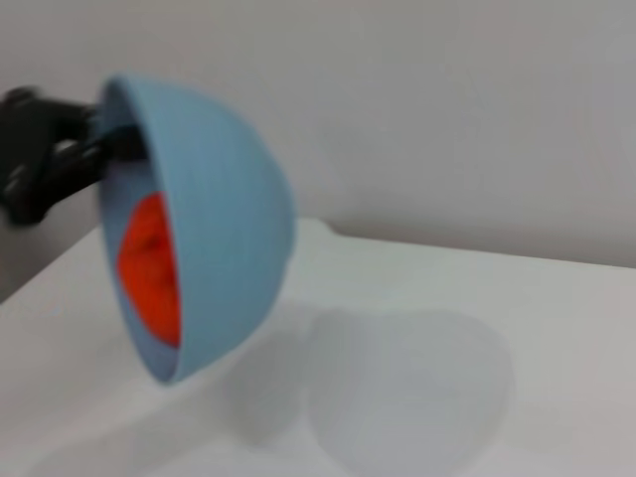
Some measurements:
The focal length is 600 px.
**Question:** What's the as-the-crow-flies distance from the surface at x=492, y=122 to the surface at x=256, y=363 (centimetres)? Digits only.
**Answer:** 28.3

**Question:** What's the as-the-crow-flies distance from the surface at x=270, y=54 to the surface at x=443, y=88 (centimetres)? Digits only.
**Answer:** 17.1

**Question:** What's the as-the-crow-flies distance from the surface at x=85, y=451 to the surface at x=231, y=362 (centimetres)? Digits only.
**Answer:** 13.3

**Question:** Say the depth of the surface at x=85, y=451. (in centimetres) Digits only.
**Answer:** 49.1

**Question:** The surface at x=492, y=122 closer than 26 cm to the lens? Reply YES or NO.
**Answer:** NO

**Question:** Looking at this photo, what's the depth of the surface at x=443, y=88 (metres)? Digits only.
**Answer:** 0.518

